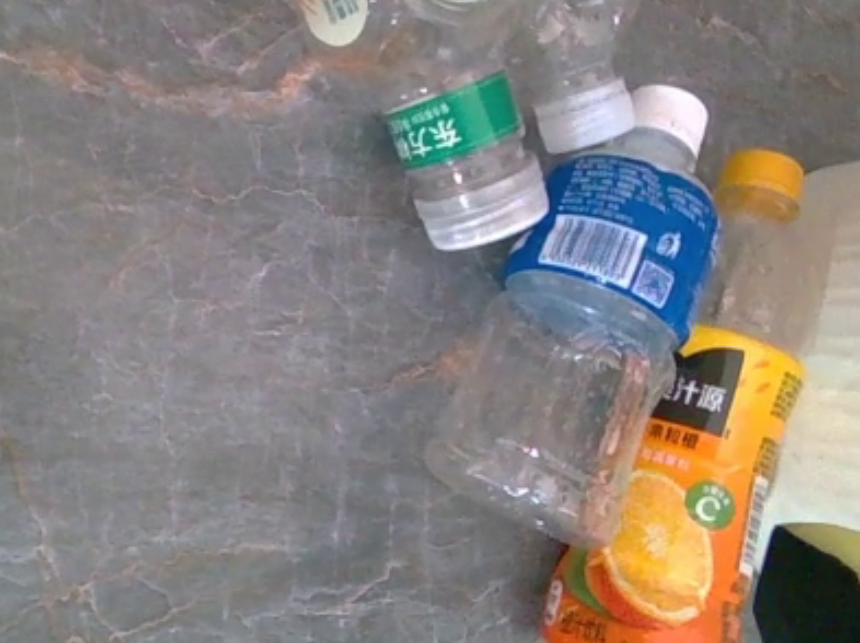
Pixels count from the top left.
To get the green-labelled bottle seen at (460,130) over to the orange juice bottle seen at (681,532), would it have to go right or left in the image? Right.
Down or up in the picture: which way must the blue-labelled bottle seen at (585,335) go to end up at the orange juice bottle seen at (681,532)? Down.
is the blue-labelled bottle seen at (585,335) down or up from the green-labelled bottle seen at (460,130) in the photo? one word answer Down.
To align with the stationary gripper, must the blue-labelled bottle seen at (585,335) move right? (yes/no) No.
